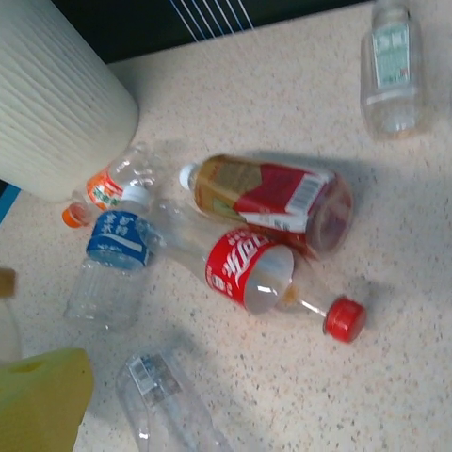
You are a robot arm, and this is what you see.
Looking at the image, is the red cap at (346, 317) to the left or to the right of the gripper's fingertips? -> right
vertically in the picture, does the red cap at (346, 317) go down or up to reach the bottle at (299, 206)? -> up
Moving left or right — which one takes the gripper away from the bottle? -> left
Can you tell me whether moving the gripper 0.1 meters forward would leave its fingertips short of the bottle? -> Yes
